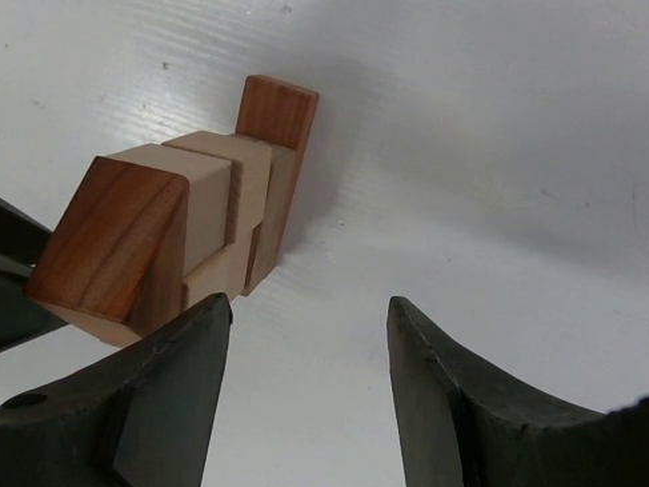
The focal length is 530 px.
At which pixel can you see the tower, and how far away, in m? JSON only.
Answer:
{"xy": [175, 226], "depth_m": 0.141}

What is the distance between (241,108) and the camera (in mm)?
226

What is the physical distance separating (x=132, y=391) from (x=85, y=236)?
6.9cm

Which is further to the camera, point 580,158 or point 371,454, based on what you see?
point 371,454

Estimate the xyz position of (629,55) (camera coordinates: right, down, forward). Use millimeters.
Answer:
(115, -71, 196)

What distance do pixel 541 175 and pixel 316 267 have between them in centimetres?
11.1

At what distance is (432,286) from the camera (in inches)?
9.74

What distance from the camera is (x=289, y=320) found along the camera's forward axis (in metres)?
0.27

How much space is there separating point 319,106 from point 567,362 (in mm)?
164

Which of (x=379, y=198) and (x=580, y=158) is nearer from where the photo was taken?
(x=580, y=158)

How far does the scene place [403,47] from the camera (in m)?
0.21

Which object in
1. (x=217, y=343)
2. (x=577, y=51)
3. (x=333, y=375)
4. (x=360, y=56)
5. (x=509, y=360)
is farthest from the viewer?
(x=333, y=375)

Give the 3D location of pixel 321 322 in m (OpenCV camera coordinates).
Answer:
(-0.001, 0.040, 0.269)

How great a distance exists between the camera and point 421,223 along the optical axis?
23.8 cm

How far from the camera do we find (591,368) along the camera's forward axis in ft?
0.79

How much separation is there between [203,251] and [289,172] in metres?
0.07

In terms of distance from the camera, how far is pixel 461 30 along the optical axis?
0.680 feet

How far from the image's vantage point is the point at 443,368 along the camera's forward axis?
9.1cm
